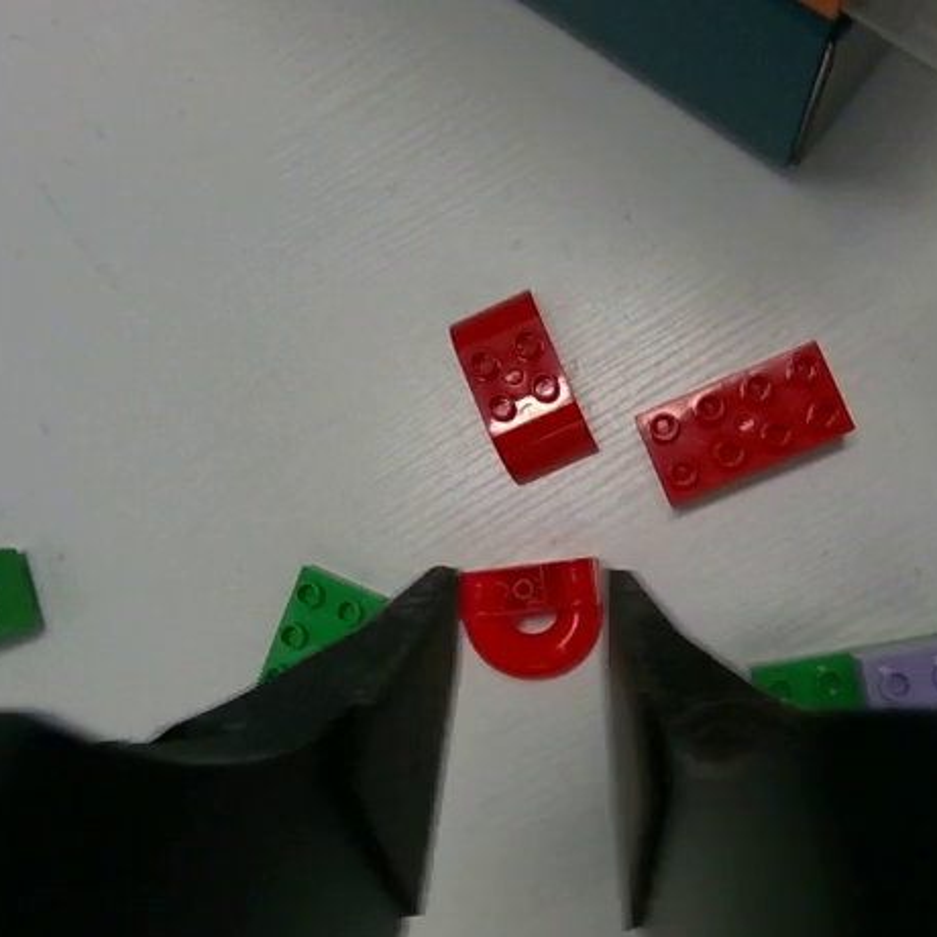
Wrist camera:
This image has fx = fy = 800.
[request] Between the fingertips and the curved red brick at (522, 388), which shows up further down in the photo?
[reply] The fingertips
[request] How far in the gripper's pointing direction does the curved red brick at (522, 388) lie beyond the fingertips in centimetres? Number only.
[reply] 11.8
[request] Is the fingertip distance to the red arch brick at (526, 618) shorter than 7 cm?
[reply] No
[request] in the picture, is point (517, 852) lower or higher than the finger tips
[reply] Lower
